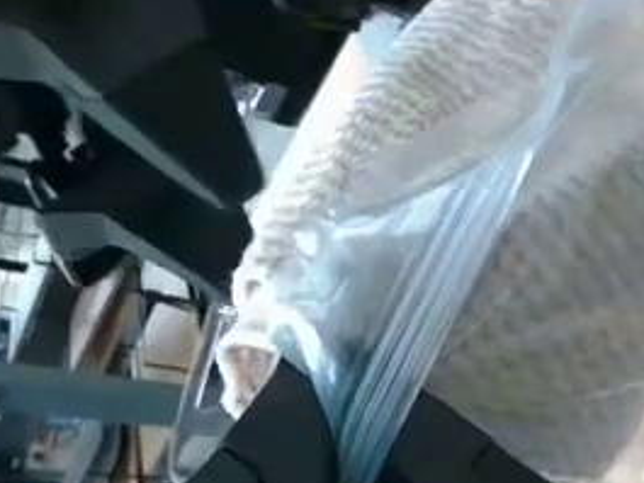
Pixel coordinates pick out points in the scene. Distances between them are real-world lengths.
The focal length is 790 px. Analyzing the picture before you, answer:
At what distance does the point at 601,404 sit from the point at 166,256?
0.382ft

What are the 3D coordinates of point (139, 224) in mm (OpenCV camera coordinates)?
(-51, -5, 217)

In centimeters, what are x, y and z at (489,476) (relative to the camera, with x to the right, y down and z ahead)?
(1.4, 2.0, 6.9)

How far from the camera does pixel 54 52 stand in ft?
0.533

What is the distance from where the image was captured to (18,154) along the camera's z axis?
0.244 m

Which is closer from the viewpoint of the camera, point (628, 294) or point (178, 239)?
point (628, 294)

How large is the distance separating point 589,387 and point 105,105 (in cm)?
10.8

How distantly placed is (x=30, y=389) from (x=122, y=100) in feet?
4.516

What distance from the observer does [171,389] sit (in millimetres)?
1544

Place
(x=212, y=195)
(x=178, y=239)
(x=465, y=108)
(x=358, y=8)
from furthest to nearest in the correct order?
(x=358, y=8) > (x=178, y=239) > (x=212, y=195) > (x=465, y=108)

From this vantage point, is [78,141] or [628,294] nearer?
[628,294]

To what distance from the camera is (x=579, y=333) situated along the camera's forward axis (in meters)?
0.138

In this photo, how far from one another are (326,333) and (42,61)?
10.4cm

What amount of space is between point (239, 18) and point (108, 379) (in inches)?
43.82

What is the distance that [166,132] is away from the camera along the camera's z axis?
161 millimetres

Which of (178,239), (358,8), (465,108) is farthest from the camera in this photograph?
(358,8)

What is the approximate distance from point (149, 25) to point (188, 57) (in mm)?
12

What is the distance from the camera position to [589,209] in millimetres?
138

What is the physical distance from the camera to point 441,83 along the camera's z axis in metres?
0.128

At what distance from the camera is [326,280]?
4.10 inches

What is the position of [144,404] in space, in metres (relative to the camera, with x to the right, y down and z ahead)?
(-0.348, 0.317, 1.510)

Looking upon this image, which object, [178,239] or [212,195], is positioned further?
[178,239]

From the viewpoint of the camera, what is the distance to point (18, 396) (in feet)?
4.594
